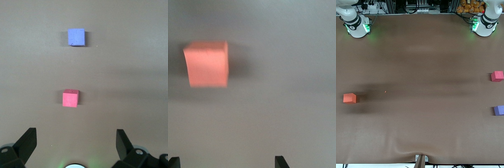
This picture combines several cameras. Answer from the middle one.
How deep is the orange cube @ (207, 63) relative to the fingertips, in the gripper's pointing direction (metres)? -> roughly 0.094 metres
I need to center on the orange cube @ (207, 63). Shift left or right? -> left
